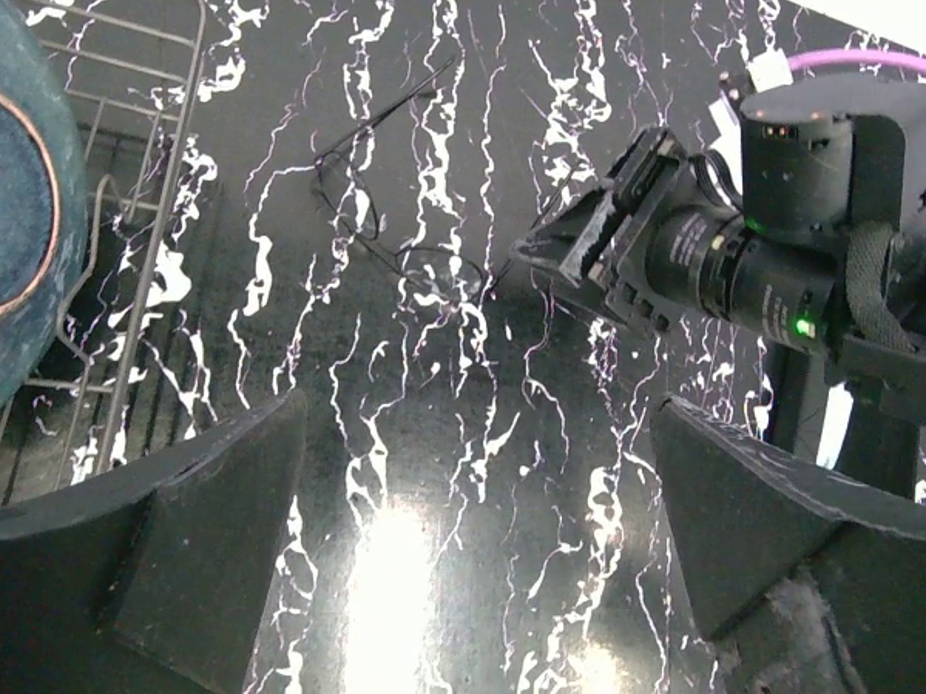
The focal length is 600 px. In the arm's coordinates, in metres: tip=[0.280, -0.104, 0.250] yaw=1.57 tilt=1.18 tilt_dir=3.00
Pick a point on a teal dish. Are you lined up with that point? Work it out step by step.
Teal dish: at (39, 199)
Where the gripper would land if lowered vertically: (351, 467)
Error right in the picture ≈ -0.159 m
Error up in the picture ≈ 0.108 m
Picture right, in the arm's axes = (cos(yaw), sin(yaw)) = (cos(1.57), sin(1.57)) = (0.001, 1.000)
Picture up, in the arm's axes = (-sin(yaw), cos(yaw)) = (-1.000, 0.001)
Move = error right × picture right + error up × picture up = -0.159 × (0.001, 1.000) + 0.108 × (-1.000, 0.001) = (-0.108, -0.159) m
Goal = tip + move = (0.280, -0.104) + (-0.108, -0.159) = (0.172, -0.263) m
Distance to move = √((-0.108)² + (-0.159)²) = 0.192 m
Lined up (within 0.02 m)? 0.192 ≥ 0.02, so no
